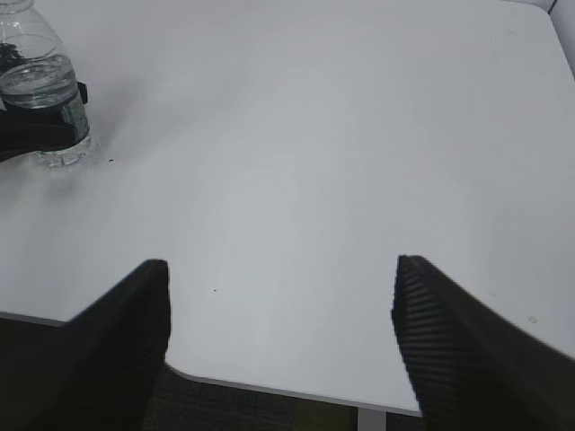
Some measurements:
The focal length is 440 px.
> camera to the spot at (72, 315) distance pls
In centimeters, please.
34.3
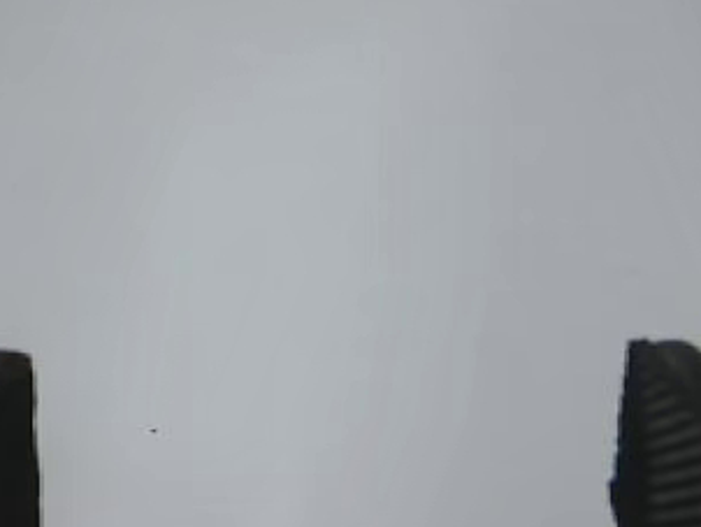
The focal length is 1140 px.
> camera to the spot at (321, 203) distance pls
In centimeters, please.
41.6
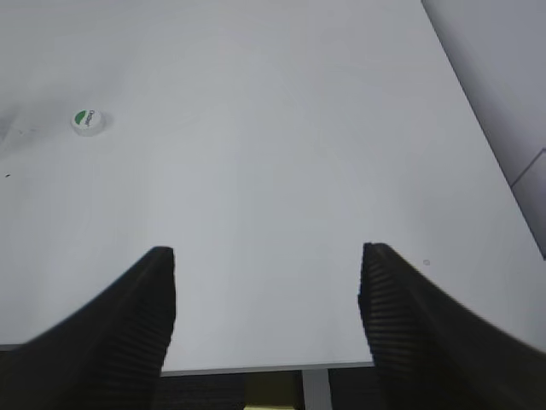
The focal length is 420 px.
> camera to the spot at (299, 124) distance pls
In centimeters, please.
47.1
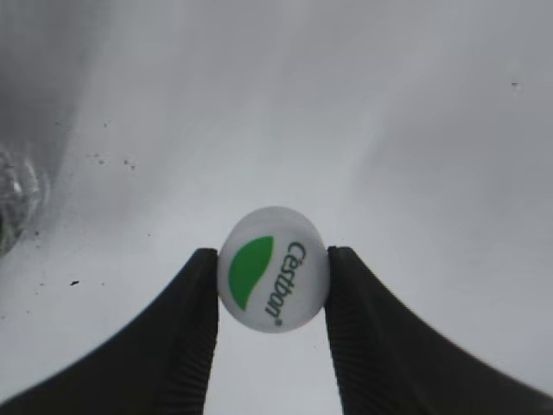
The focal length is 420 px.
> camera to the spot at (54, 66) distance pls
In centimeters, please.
16.0
